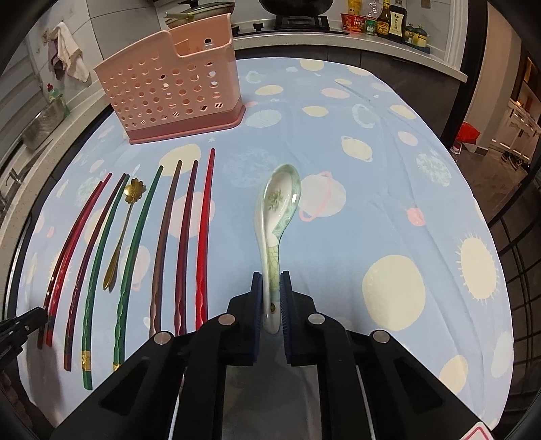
What's the camera depth reading for the surface at (205, 90)? Use m. A rough figure will do. Leave out the unit.
0.19
Judging by depth only, is the surface at (144, 205) nearer to the viewer than the surface at (209, 249)?
no
Depth of the surface at (231, 316) from the viewer? Use m. A rough figure will do. Leave out the unit.
0.08
Find the real distance, not the image one, between the surface at (121, 90) and the surface at (184, 202). Use m. A rough figure will do. Leave out the unit.
0.19
how far apart the surface at (144, 205) and the surface at (209, 249)
Use m. A rough figure will do. Leave out the unit.
0.09
